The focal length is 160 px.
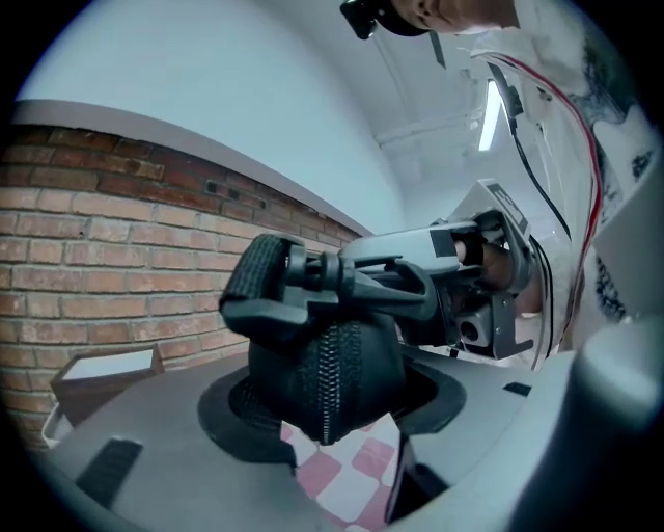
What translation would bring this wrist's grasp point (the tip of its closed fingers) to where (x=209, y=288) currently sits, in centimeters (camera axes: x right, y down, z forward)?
(-35.4, 0.0, 27.3)

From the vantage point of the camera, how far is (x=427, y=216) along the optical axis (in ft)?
8.895

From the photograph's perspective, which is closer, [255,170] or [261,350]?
[261,350]

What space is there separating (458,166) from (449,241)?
11.533 feet

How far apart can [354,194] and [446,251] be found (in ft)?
3.088

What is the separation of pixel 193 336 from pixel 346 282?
49.4 cm

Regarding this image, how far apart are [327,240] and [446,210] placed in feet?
9.704

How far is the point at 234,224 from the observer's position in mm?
456

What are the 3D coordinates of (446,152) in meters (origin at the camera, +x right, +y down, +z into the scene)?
(1.865, -1.888, 1.827)

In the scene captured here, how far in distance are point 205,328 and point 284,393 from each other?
0.462m

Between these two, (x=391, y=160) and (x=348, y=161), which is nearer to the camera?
(x=348, y=161)

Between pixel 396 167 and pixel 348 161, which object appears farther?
pixel 396 167

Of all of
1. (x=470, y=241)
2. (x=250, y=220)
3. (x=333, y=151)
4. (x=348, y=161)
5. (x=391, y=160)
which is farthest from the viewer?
(x=391, y=160)

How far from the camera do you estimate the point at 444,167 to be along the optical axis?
219.0cm

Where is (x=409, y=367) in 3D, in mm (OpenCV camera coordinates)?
(44, 54, 74)

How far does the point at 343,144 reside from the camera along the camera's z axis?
844 millimetres

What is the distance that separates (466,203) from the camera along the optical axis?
112 mm

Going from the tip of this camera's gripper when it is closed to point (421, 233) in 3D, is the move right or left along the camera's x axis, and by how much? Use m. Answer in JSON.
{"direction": "right", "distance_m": 0.048}

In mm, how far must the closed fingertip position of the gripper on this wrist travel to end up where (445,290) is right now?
110

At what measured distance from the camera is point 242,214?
1.559ft

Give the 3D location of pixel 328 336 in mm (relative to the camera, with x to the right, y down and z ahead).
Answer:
(-1, 31, 69)

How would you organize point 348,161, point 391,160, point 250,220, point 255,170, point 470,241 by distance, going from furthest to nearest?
point 391,160 > point 348,161 > point 250,220 > point 255,170 > point 470,241

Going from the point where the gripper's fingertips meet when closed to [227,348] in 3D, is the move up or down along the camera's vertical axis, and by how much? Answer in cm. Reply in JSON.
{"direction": "down", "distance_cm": 19.1}

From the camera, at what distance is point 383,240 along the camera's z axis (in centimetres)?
8.8

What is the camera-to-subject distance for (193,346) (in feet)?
1.067

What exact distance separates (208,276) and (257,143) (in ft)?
1.360

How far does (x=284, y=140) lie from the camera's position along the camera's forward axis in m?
0.451
